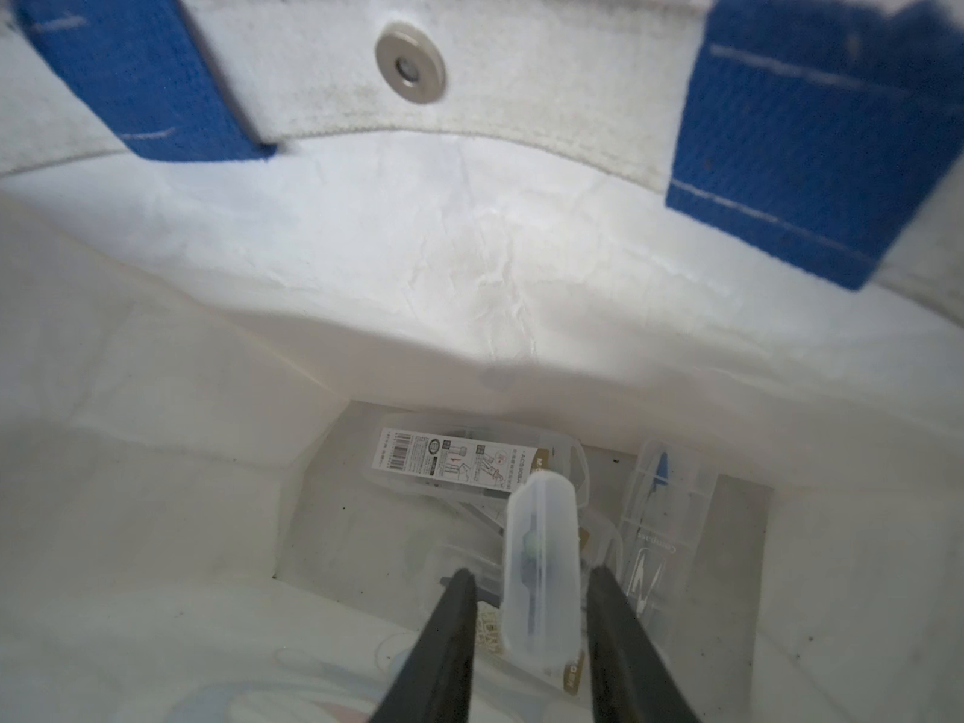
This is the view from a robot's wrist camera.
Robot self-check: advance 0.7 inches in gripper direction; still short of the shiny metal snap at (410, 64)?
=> yes
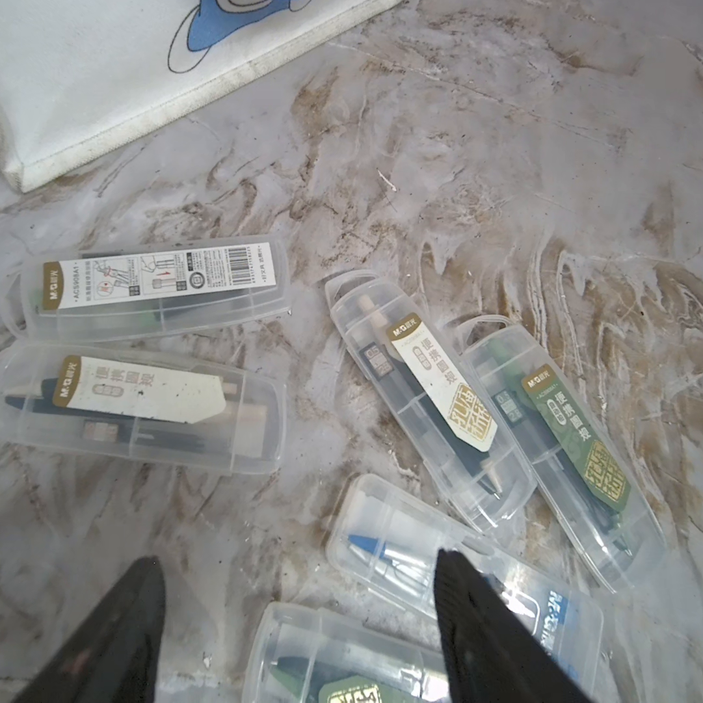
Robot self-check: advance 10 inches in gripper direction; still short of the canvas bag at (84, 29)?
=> no
